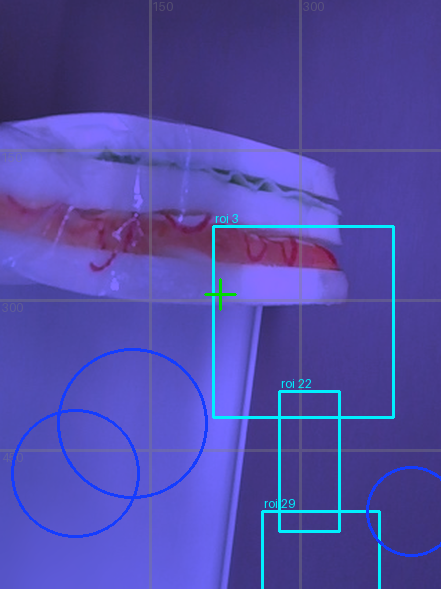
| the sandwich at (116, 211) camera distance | 134 millimeters. |
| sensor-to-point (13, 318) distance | 320 millimeters. |
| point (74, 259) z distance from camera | 129 millimeters. |
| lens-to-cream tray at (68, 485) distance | 316 millimeters. |
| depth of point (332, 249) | 294 millimeters. |
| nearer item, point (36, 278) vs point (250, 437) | Point (36, 278). |
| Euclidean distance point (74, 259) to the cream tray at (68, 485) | 228 millimeters. |
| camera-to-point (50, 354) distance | 317 millimeters. |
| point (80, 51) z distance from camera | 311 millimeters. |
